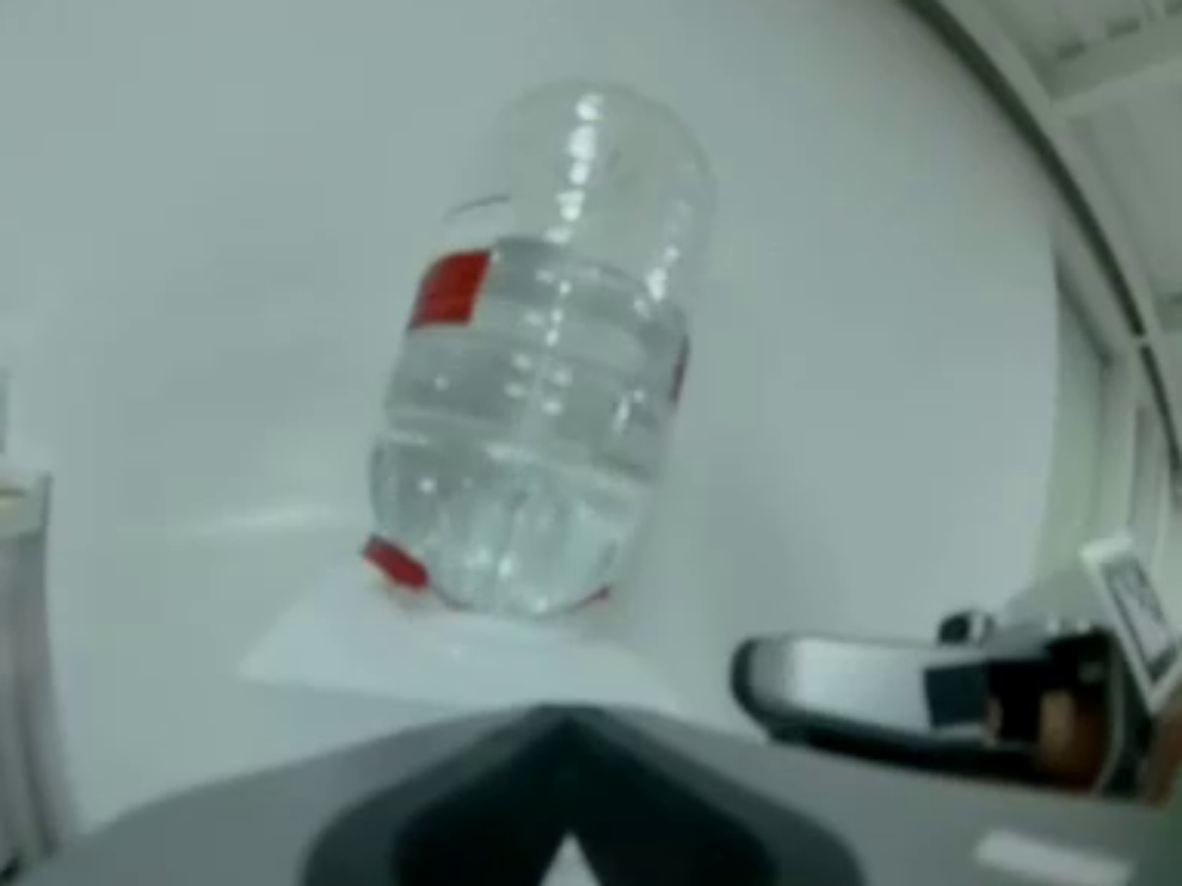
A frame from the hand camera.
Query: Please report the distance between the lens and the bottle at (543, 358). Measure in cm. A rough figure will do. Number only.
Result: 31
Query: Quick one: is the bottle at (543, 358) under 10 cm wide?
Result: no
